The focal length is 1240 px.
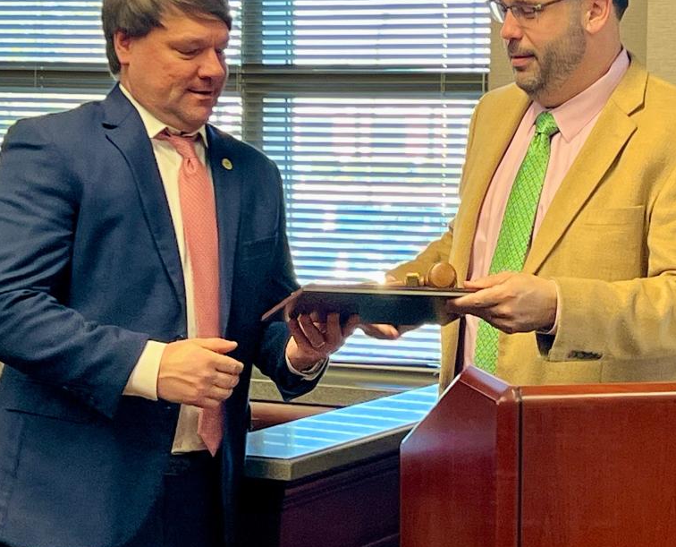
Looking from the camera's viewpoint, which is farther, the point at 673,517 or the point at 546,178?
the point at 546,178

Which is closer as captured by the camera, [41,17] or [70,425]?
[70,425]

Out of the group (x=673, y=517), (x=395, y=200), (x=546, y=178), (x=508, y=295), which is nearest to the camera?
(x=673, y=517)

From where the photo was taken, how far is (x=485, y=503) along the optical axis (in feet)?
4.06

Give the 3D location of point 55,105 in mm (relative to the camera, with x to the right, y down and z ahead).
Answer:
(-1003, -598, 4410)

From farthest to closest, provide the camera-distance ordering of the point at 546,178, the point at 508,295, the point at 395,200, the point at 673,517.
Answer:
the point at 395,200 → the point at 546,178 → the point at 508,295 → the point at 673,517

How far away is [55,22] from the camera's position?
4.39 m

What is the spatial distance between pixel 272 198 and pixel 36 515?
709 millimetres

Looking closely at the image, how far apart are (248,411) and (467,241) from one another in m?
0.52

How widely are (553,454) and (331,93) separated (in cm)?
304

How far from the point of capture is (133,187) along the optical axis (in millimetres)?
2054

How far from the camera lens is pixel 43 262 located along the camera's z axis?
1984mm

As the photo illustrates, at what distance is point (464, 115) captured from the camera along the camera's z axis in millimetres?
3955

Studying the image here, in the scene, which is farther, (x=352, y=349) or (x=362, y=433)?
(x=352, y=349)

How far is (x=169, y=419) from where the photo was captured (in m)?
2.06

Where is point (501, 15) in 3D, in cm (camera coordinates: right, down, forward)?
(31, -49, 234)

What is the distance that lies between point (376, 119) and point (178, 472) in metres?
2.18

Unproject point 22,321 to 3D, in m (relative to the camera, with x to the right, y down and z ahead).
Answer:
(-0.50, 0.08, 1.95)

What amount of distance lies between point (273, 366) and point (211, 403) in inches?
13.4

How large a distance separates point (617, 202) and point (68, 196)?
91 centimetres

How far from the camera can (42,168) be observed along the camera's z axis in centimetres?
201

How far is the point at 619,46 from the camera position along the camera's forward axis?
2280mm

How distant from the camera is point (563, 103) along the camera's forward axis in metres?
2.28
